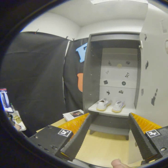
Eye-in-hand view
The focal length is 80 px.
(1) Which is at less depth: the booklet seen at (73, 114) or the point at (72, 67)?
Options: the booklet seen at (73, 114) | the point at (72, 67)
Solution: the booklet seen at (73, 114)
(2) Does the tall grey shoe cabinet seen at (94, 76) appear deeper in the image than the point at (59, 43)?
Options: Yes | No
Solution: No
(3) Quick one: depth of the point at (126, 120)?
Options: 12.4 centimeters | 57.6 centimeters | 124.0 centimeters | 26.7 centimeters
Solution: 57.6 centimeters
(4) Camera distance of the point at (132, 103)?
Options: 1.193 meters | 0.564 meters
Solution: 0.564 meters
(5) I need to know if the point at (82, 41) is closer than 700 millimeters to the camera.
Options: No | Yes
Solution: No
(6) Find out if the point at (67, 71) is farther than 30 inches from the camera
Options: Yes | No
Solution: Yes
